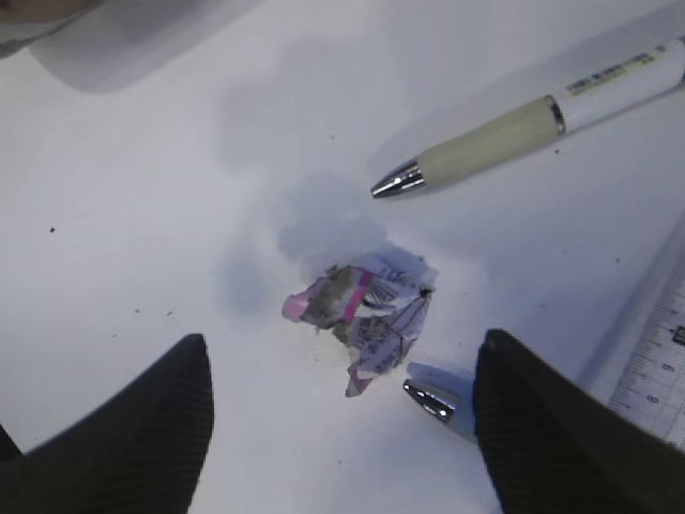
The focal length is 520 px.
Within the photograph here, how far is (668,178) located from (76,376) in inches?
8.08

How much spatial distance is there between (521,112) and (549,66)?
0.057 ft

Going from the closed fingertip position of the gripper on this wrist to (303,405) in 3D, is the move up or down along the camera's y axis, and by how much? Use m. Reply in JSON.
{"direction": "down", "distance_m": 0.032}

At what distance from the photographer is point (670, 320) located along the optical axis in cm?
15.3

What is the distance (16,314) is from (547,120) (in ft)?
0.628

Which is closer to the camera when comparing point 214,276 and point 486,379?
point 486,379

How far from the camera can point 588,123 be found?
0.474ft

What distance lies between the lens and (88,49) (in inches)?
6.82

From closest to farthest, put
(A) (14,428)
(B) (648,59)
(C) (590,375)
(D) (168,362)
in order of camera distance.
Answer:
(D) (168,362) < (B) (648,59) < (C) (590,375) < (A) (14,428)

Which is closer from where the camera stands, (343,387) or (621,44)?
(621,44)

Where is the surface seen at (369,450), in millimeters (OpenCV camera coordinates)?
(8, 72, 177)

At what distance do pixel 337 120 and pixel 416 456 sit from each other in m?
0.112

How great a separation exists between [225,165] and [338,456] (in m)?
0.105

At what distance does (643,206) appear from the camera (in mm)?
151

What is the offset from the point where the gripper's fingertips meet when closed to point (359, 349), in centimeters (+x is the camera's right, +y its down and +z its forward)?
(0.6, 0.9, 3.8)

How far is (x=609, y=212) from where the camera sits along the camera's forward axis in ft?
0.501

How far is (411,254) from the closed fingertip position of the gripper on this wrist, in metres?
0.053

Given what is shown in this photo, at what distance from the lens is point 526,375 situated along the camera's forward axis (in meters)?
0.094

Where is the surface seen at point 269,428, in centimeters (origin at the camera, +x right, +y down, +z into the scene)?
(-2.6, 6.7, 18.3)

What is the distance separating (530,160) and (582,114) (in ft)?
0.062

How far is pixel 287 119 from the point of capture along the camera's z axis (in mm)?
164

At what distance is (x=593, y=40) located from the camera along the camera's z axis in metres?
0.146

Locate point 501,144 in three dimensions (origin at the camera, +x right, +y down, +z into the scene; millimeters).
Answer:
(44, -26, 146)

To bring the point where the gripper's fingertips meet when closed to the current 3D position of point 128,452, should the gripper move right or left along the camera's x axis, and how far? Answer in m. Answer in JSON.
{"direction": "left", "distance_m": 0.030}

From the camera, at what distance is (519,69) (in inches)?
5.93

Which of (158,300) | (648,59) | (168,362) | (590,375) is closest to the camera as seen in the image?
(168,362)
